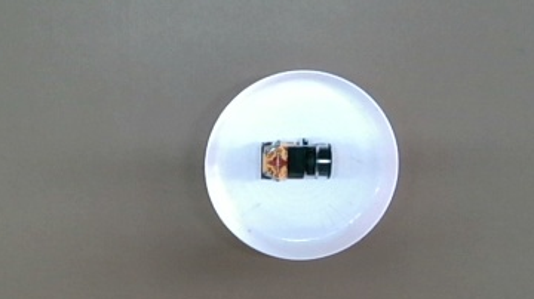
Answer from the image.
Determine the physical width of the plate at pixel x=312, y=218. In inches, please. Approx. 7.4 inches.
